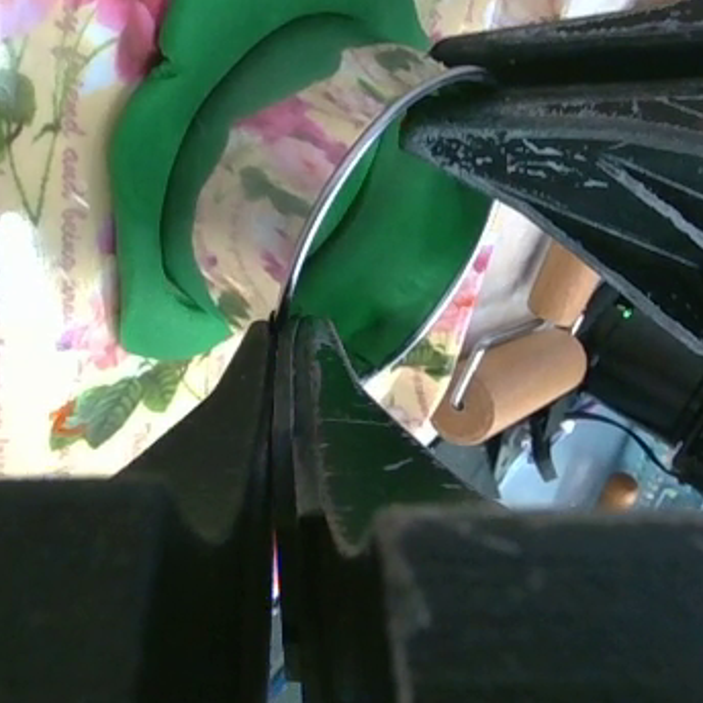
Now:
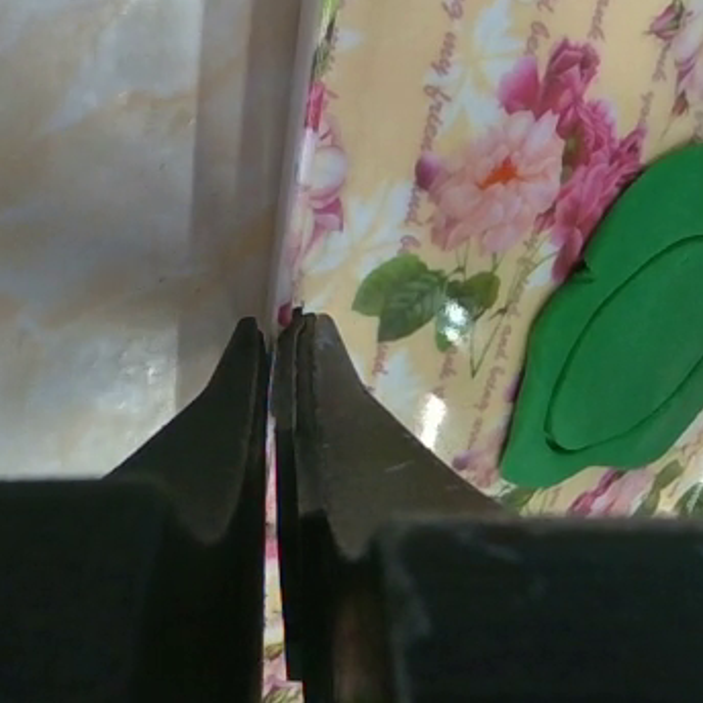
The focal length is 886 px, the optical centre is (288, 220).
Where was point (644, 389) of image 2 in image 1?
hidden
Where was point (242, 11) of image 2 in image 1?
out of view
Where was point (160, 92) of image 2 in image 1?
out of view
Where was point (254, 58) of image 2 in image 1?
out of view
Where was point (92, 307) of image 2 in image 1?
out of view
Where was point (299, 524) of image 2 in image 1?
on the gripper
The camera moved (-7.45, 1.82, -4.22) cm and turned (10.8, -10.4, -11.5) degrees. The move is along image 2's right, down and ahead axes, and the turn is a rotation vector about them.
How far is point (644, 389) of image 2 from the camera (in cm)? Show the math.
In image 1: hidden, so can't triangulate
Depth by eye ≈ 23.1 cm
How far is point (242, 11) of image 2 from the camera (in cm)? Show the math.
In image 1: out of view, so can't triangulate
Depth by eye ≈ 12.3 cm
